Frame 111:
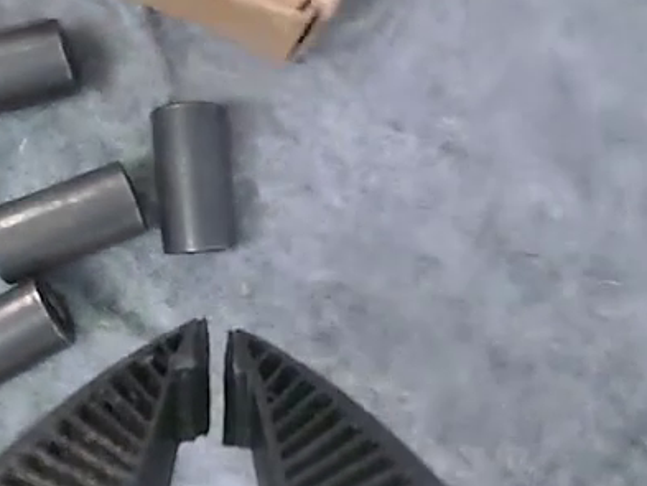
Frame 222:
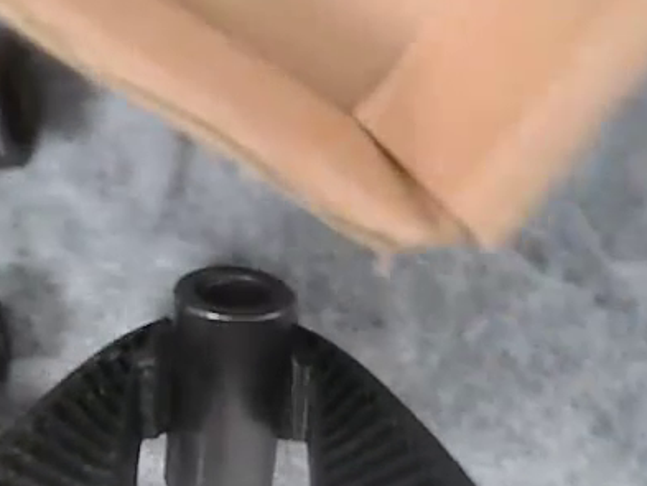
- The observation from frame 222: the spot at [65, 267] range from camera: 11.4 centimeters
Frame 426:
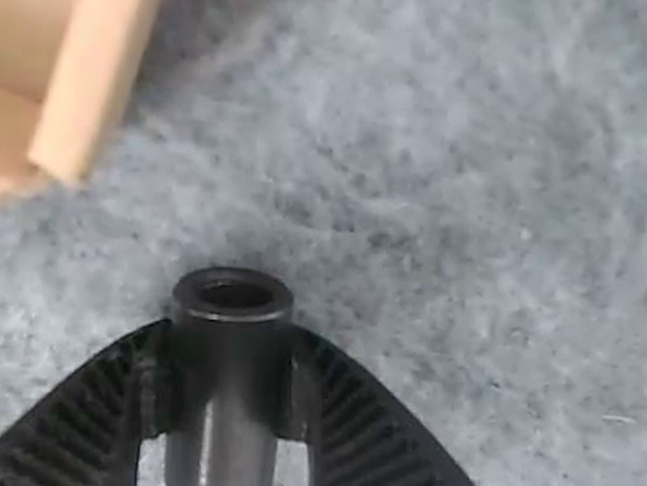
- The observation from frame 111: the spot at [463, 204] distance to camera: 19.2 centimeters
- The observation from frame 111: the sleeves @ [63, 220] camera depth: 16.1 centimeters
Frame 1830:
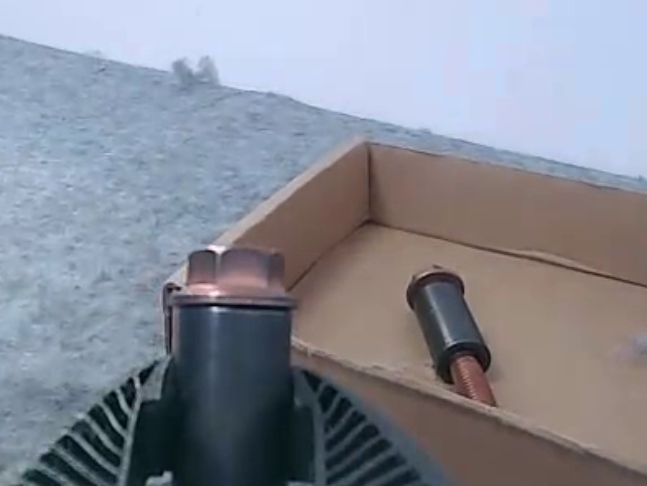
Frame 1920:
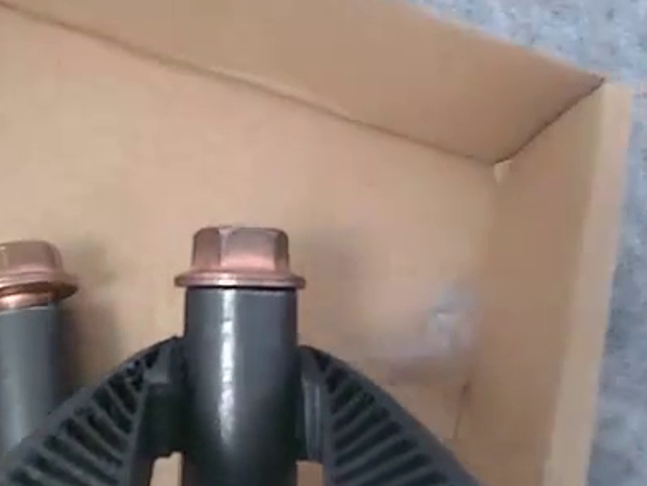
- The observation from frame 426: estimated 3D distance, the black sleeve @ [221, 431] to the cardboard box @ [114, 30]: 6.5 centimeters
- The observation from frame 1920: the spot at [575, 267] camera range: 12.6 centimeters
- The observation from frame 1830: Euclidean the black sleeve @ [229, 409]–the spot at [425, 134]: 37.5 centimeters
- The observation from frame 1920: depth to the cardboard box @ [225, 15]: 15.2 centimeters
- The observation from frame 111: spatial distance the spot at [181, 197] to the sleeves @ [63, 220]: 2.6 centimeters
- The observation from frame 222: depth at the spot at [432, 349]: 12.5 centimeters
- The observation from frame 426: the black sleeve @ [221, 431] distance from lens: 11.2 centimeters
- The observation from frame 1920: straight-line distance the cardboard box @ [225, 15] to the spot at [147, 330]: 6.7 centimeters
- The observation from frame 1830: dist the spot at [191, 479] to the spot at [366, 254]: 21.2 centimeters
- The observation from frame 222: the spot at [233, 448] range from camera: 11.1 centimeters
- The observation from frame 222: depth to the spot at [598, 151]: 11.6 centimeters
